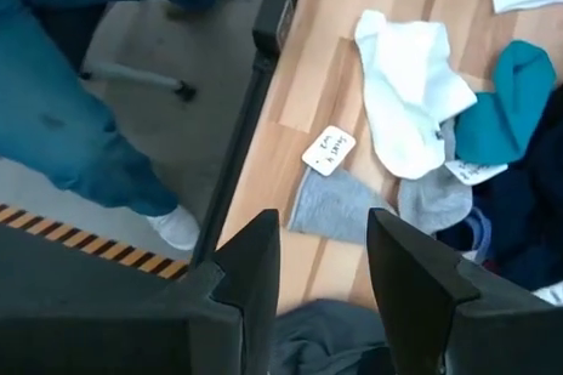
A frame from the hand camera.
Input: Suppose you drive the end effector forward by 410 millimeters. Would you still come up short of the grey sock seen at (333,200)? Write 1 for yes and 0 for no.
Output: 0
Input: Checking alignment with the grey sock seen at (333,200): does the arm go left or right? Answer in a sentence.
Output: For the grey sock seen at (333,200), it's right.
Input: Determine the axial distance between the fingertips and the dark grey garment seen at (314,346). Tell me briefly.
Output: Approx. 190 millimeters.
Input: How far is the white sock seen at (411,97) laterally from where the fingertips are? Tell me briefly.
Output: Just about 107 millimeters to the right.
Input: Along the gripper's pointing direction, how far is the fingertip plane from the white sock seen at (411,97)? Tell me briefly.
Output: Estimated 261 millimeters.
